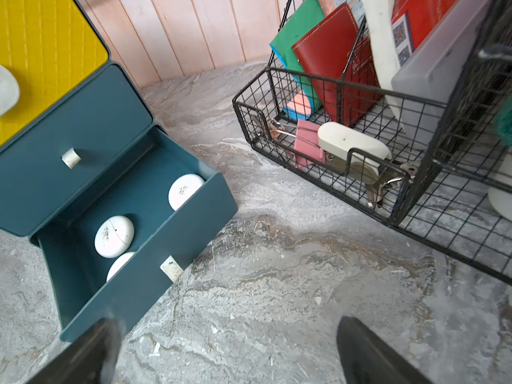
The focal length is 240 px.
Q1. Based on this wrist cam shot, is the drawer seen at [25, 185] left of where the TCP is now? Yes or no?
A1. Yes.

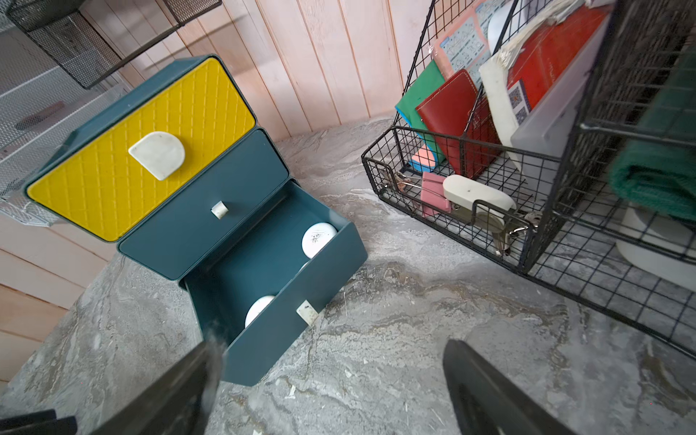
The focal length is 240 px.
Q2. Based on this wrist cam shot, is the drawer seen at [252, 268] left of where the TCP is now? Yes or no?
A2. Yes.

